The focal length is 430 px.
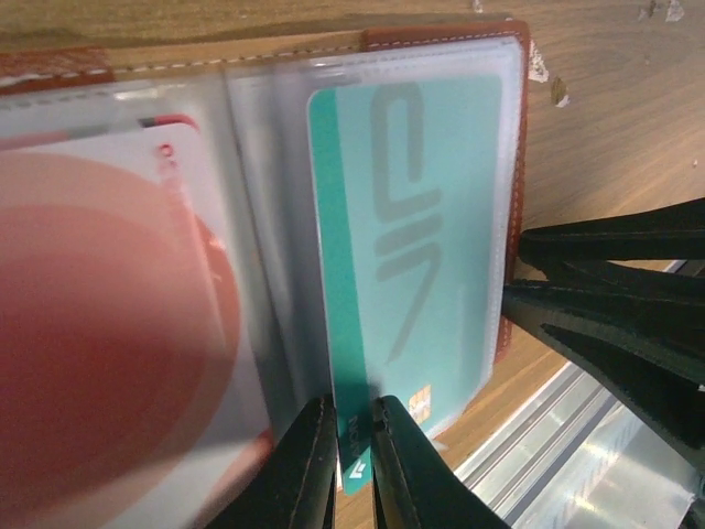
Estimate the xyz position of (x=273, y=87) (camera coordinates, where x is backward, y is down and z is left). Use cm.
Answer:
(-7.0, -3.0, 1.3)

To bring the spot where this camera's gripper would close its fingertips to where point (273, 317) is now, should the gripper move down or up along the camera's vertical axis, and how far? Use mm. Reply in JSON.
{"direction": "up", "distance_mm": 25}

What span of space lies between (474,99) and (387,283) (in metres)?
0.045

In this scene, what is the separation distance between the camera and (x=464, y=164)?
0.317 ft

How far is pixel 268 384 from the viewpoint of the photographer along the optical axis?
0.277 feet

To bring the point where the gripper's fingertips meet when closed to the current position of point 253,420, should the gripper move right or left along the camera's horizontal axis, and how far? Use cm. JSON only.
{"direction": "left", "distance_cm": 2.0}

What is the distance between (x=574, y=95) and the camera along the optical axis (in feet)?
0.467

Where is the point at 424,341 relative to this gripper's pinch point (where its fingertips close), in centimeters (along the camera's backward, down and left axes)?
(-0.7, -1.7, -1.7)

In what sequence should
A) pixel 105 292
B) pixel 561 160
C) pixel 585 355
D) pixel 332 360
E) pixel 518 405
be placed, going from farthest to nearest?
1. pixel 518 405
2. pixel 561 160
3. pixel 585 355
4. pixel 332 360
5. pixel 105 292

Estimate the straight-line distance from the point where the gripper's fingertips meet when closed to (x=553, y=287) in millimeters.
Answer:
70

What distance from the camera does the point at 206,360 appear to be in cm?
7.4

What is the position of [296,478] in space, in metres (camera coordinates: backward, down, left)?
(-0.061, 0.030, 0.008)

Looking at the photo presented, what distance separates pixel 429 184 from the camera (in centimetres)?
9.0

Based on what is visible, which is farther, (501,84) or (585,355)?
(585,355)

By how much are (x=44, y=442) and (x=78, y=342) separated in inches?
0.64

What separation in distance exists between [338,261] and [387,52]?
0.041 m

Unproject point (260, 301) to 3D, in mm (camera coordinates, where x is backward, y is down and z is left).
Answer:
(-79, 6, 16)

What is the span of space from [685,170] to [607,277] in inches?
6.29

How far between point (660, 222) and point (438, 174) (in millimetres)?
68

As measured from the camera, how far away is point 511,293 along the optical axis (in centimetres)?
12.9

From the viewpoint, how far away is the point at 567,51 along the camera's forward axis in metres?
0.133

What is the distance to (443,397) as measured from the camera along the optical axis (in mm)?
115

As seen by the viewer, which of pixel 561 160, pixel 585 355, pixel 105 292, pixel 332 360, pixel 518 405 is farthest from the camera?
pixel 518 405

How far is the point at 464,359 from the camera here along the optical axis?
0.388ft

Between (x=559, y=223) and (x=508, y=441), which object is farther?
(x=508, y=441)

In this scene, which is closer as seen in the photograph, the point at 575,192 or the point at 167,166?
the point at 167,166

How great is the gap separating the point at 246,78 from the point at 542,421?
0.198m
